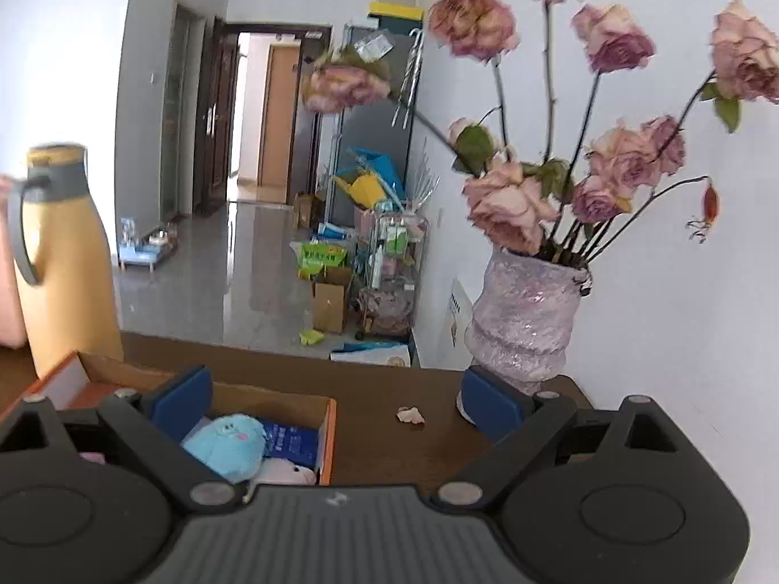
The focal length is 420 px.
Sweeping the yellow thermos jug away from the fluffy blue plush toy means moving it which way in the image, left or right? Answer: left
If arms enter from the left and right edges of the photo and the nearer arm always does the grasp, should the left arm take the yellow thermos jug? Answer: yes
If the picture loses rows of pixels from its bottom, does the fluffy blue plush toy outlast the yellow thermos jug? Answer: no
